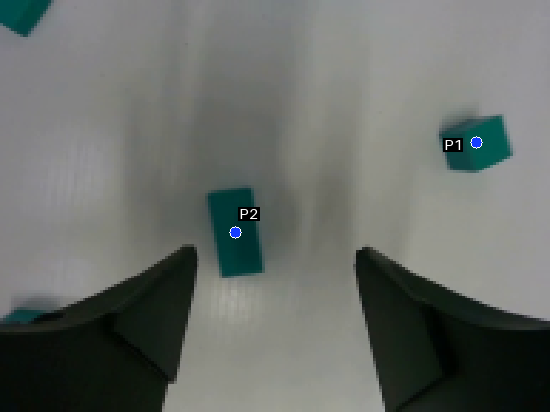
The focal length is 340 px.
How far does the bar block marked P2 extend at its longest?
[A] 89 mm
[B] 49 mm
[B]
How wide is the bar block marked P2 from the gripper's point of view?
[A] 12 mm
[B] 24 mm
[B]
